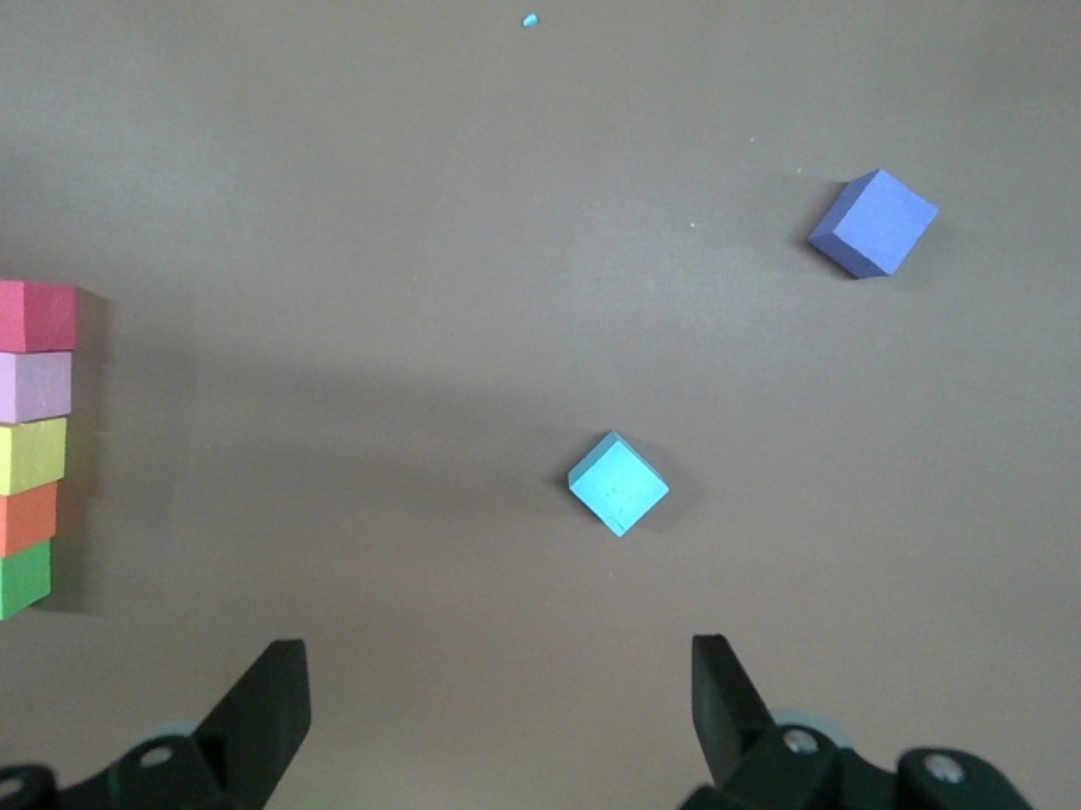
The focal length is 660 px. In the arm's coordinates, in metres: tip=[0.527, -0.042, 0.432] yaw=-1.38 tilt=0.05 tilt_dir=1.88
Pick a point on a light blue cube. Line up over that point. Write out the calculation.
Light blue cube: at (619, 483)
Going straight down, the gripper lands at: (551, 414)
Error right in the picture ≈ 0.058 m
Error up in the picture ≈ -0.051 m
Picture right, in the arm's axes = (cos(yaw), sin(yaw)) = (cos(-1.38), sin(-1.38)) = (0.190, -0.982)
Picture up, in the arm's axes = (-sin(yaw), cos(yaw)) = (0.982, 0.190)
Move = error right × picture right + error up × picture up = 0.058 × (0.190, -0.982) + (-0.051) × (0.982, 0.190) = (-0.039, -0.067) m
Target = tip + move = (0.527, -0.042) + (-0.039, -0.067) = (0.488, -0.109) m
Length of the move = √((-0.039)² + (-0.067)²) = 0.078 m
Lined up before the move (within 0.02 m)? 0.078 ≥ 0.02, so no
